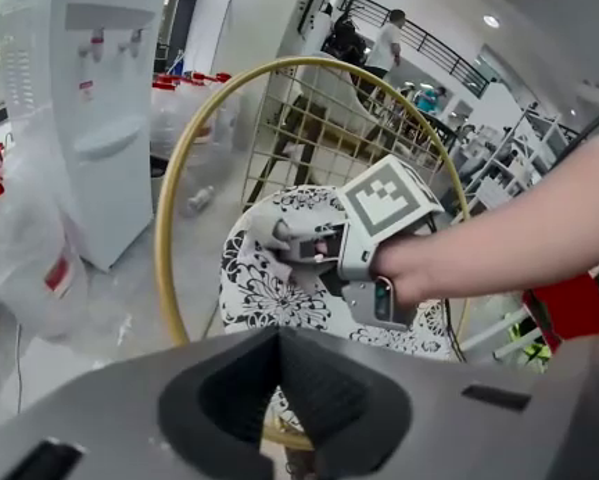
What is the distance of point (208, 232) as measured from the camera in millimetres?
880

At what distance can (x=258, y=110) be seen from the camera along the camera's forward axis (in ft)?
4.084

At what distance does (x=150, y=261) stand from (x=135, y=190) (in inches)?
10.63

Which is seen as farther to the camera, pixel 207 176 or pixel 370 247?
pixel 207 176

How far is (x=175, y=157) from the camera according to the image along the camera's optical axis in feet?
0.484

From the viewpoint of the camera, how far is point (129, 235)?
62.6 centimetres

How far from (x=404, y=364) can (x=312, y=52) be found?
2.362 meters

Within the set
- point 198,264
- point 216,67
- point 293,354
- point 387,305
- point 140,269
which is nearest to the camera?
point 293,354

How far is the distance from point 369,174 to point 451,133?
14.049ft

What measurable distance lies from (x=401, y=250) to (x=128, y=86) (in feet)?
2.102

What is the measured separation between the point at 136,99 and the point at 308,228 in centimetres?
54.9

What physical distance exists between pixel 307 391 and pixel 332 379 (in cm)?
2.2

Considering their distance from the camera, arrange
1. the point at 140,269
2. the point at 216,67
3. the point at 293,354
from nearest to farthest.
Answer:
the point at 293,354
the point at 140,269
the point at 216,67

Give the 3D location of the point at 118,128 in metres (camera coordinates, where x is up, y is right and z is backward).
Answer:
(0.273, -0.443, -0.367)

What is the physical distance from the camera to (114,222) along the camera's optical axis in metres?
0.513

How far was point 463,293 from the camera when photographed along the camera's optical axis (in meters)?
0.170

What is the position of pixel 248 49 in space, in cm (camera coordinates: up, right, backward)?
(117.8, -28.8, -98.1)

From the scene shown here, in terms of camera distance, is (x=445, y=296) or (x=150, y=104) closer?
(x=445, y=296)

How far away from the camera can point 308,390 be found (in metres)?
0.084

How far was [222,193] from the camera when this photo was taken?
1.078m

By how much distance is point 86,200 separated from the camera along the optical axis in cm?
36.6

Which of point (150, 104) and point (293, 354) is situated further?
point (150, 104)

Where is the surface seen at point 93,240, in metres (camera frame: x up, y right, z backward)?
(-0.011, -0.588, -0.443)
